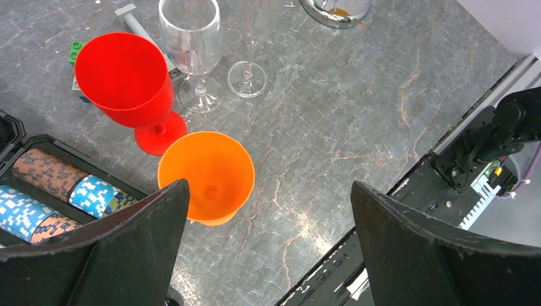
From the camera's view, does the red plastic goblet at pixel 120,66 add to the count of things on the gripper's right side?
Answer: No.
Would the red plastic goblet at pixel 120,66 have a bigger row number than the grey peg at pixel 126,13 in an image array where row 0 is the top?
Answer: Yes.
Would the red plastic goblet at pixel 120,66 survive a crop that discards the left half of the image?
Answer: No.
